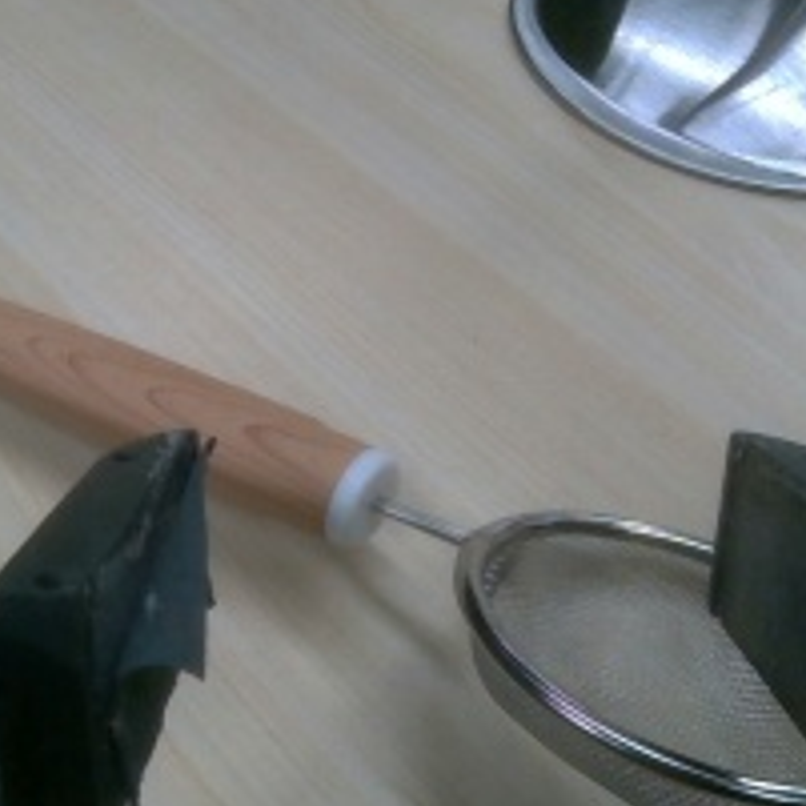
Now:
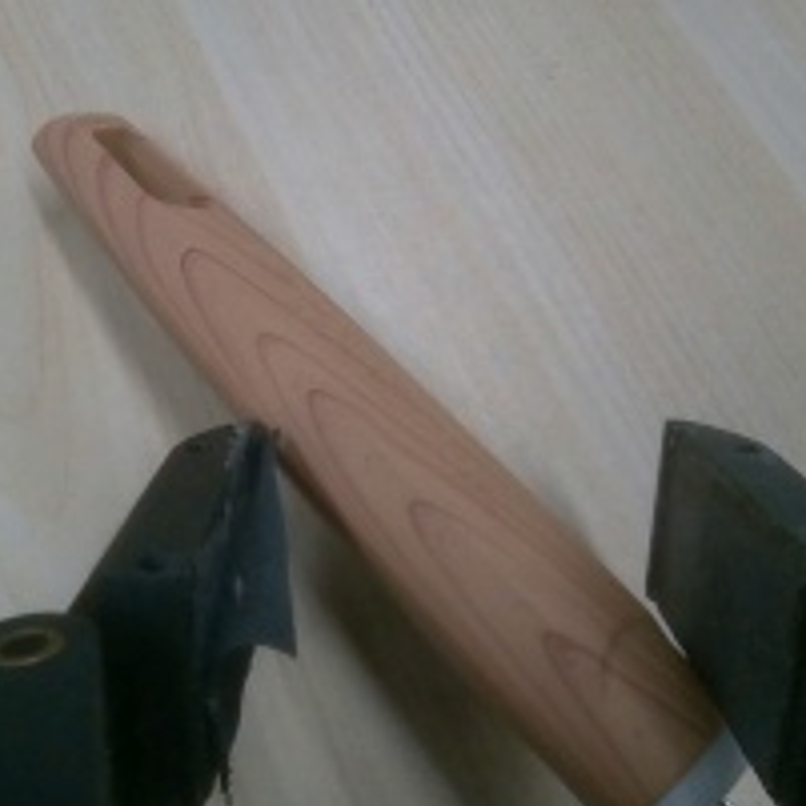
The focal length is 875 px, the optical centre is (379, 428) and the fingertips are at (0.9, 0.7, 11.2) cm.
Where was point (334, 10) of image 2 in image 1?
[64, 164]
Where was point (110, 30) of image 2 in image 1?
out of view
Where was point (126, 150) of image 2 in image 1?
out of view
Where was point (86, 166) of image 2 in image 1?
out of view
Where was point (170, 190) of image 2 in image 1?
out of view
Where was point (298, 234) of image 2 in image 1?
[64, 298]
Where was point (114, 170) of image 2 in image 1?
out of view
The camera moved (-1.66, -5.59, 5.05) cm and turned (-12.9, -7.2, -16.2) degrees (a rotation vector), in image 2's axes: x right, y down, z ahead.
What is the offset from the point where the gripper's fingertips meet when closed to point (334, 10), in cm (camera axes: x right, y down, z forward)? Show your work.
In image 1: (64, 164)
Lens distortion: small
Corrected for the turn = (64, 164) rotated by (12.9, 7.2, 16.2) degrees = (275, -127)
Disparity in y = -127 - 10 = -137 px
Pixels from centre = -127 - 428 = -555 px
Depth = (focal length * move down - pixels from centre * move ahead) / disparity = (875 * (-5.59) - (-555) * 5.05) / (-137) = (-4891.25 - (-2802.75)) / (-137) = -2088.5 / (-137) = 15.2 cm
Right of the camera = (x - centre x) * depth / focal length = (334 - 379) * 15.2 / 875 = -0.8 cm
Down from the camera = (y - centre y) * depth / focal length = (10 - 428) * 15.2 / 875 = -7.3 cm
From the fingertips = (right, down, depth) - fingertips = (-0.8, -7.3, 15.2) - (0.9, 0.7, 11.2) = (-1.7, -8.0, 4.0) cm
Between the fingers? no
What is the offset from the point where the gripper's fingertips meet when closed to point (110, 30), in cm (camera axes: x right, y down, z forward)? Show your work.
In image 1: out of view, so can't triangulate
Depth by eye ≈ 14.7 cm
Right of the camera = (x - centre x) * depth / focal length = (110 - 379) * 14.7 / 875 = -4.5 cm
Down from the camera = (y - centre y) * depth / focal length = (30 - 428) * 14.7 / 875 = -6.7 cm
From the fingertips = (right, down, depth) - fingertips = (-4.5, -6.7, 14.7) - (0.9, 0.7, 11.2) = (-5.4, -7.4, 3.5) cm
Between the fingers? no
